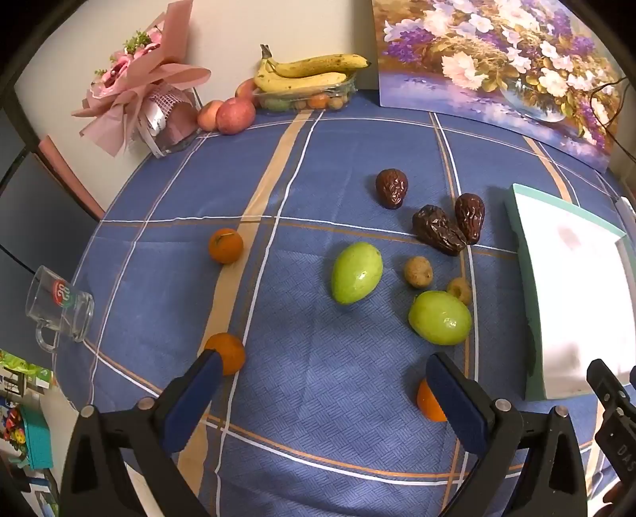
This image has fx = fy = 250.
How far into the scene is the point at (517, 339), counting from the camera? Use a full sentence.
Answer: The point at (517, 339) sits 162 mm from the camera.
camera distance: the point at (223, 118) less than the point at (233, 84)? Yes or no?
Answer: yes
What distance separates the point at (313, 411) from the camera? Use a full sentence.
Answer: From the lens, the point at (313, 411) is about 168 mm away.
Tell me if the point at (409, 385) is beyond 98 mm from the camera. Yes or no?
Answer: yes
Depth ordering question: the point at (488, 116) in front of the point at (323, 232) relative to the camera? Yes or no?
Answer: no
What distance is there between the point at (313, 411) and the point at (488, 116)? Use a full sentence.
Answer: The segment joining the point at (313, 411) and the point at (488, 116) has a length of 520 mm.
